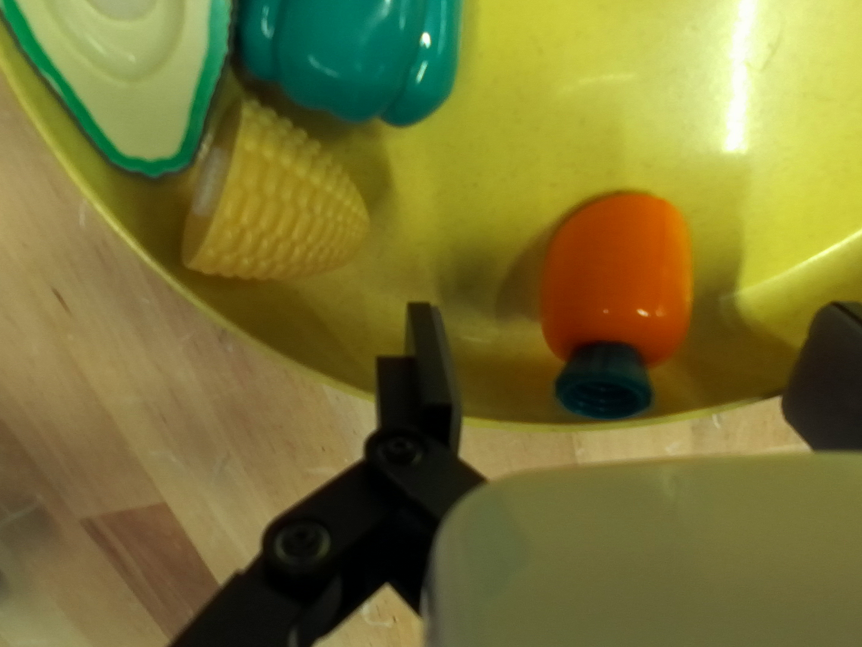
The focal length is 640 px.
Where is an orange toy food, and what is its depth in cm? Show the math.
Position in the image: (620, 277)
Endpoints: (616, 193), (616, 419)
Size in pixels = 419 − 193 = 226 px
Actual size ≈ 5.4 cm
Distance from the camera = focal length × actual size ÷ size in pixels = 640 × 5.4 ÷ 226 = 15.3 cm
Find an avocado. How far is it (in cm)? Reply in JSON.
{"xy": [130, 72], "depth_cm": 12.6}
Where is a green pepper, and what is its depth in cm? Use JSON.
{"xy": [353, 54], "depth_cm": 11.9}
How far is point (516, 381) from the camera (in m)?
0.174
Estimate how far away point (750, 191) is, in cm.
15.5
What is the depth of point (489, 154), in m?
0.153
